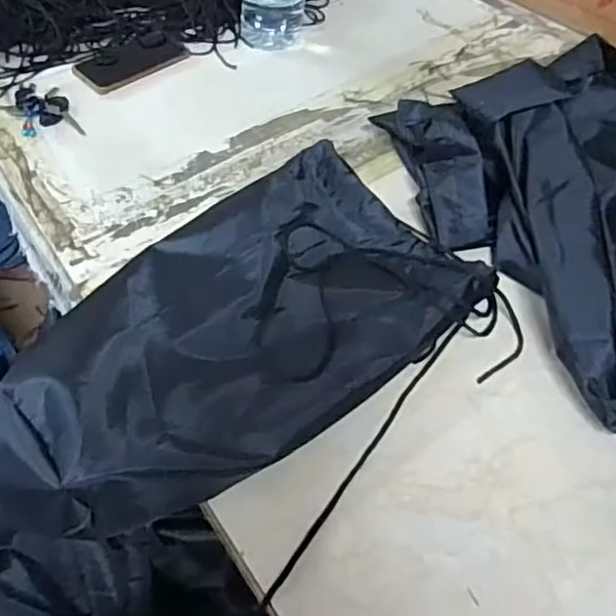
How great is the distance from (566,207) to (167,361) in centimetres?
40.2

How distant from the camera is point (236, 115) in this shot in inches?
28.82

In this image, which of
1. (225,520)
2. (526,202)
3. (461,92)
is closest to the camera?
(225,520)

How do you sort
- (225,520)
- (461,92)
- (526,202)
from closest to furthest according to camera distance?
(225,520) < (526,202) < (461,92)

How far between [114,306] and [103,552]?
0.857ft

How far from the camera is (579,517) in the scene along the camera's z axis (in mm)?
510

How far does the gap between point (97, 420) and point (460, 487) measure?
0.28 m

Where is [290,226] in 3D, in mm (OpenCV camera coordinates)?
(-21, -82, 581)

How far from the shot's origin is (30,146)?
0.65 meters

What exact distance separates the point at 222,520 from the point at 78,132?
47.7cm

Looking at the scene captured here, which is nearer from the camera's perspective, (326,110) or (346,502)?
(346,502)

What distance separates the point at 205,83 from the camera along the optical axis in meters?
0.76

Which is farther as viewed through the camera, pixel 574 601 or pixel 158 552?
pixel 158 552

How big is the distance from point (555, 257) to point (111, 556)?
49.8 centimetres

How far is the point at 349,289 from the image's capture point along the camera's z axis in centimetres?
57.9

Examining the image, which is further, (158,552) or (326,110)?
(326,110)

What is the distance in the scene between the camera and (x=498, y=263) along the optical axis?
640 mm

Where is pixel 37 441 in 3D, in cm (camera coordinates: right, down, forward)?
(-18.5, 8.9, 39.8)

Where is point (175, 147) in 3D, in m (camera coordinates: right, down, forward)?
(-0.162, -0.194, 0.685)

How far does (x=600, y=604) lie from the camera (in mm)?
481

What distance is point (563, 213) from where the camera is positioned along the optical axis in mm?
608

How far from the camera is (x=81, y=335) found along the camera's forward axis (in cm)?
45.5

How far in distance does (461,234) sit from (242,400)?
0.28 meters
